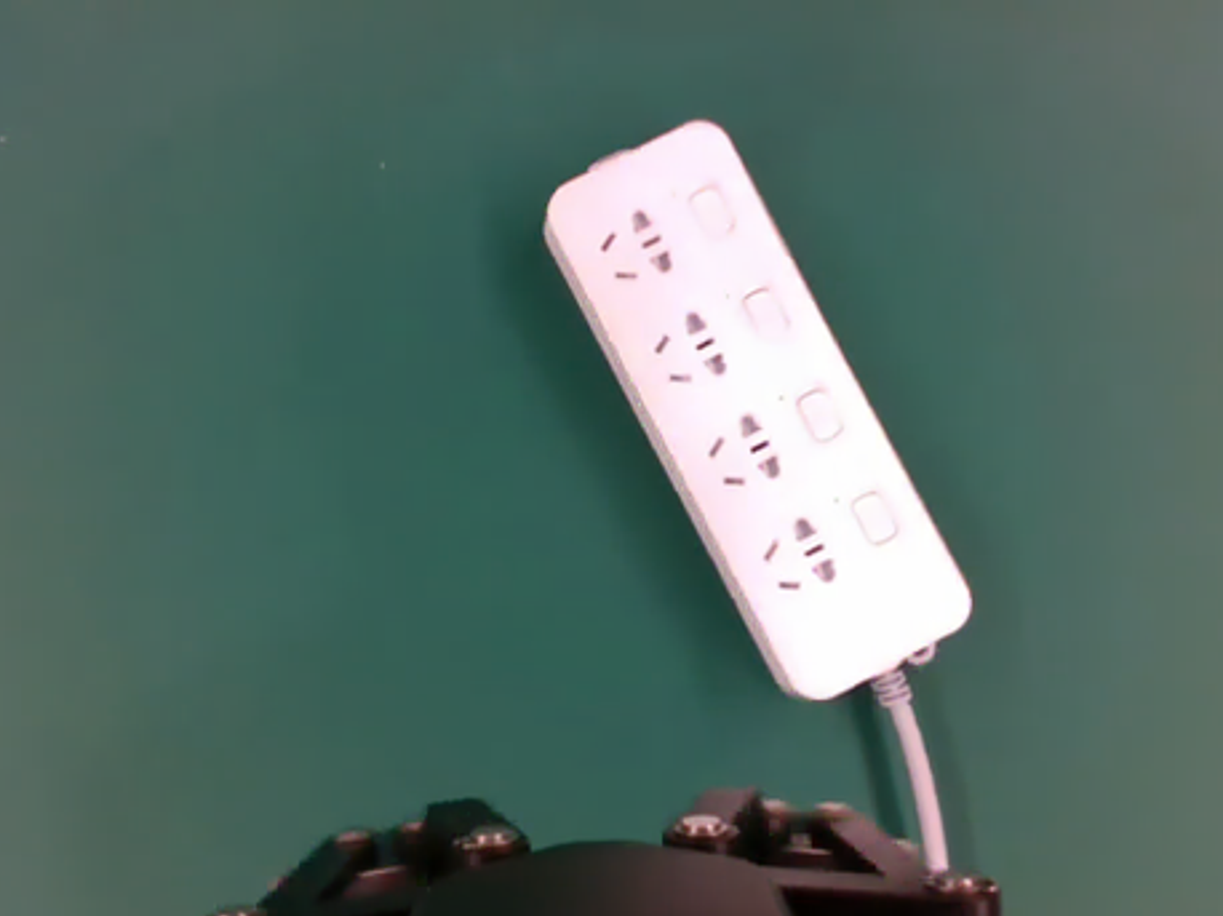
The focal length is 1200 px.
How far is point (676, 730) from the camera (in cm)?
44.9
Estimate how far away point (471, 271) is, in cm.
45.7
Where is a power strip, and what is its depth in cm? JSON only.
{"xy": [826, 548], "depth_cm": 43.1}
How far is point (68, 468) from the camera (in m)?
0.440
